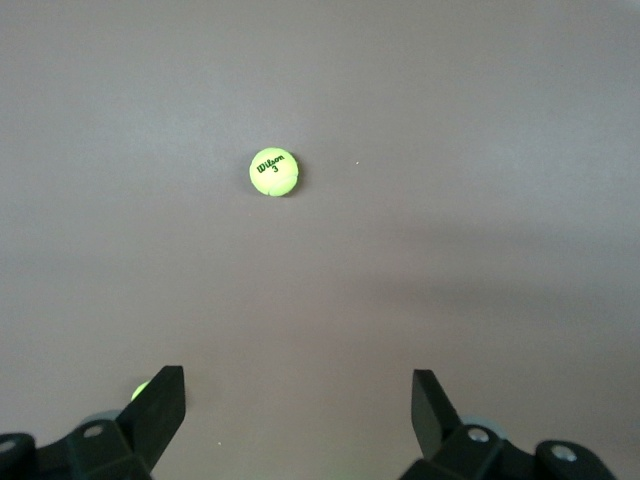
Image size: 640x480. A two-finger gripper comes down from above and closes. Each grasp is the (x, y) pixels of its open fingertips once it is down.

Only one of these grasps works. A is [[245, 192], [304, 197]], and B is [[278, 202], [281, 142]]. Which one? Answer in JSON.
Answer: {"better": "B", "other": "slips"}

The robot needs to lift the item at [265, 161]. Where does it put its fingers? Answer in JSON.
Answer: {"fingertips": [[274, 202], [277, 142]]}

